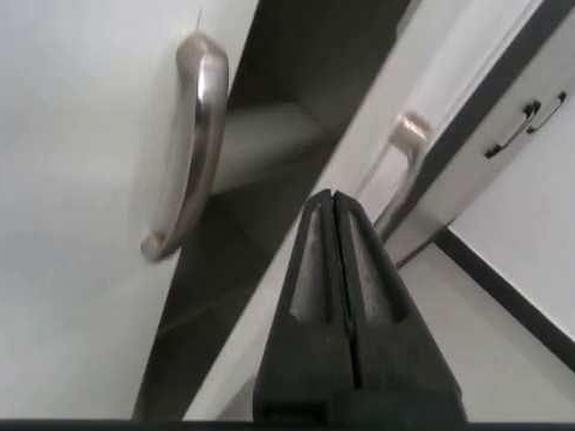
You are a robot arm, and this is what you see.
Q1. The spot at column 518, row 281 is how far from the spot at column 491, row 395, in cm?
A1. About 32.4 centimeters, straight-line.

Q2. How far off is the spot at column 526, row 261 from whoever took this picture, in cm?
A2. The camera is 102.2 centimeters from the spot at column 526, row 261.

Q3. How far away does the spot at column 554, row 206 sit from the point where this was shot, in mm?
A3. About 935 millimeters from the camera.

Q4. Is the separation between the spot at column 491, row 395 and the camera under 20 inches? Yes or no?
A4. no

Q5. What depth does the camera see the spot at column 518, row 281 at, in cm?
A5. About 105.4 centimeters from the camera.

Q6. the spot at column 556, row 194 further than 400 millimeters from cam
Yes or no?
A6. yes

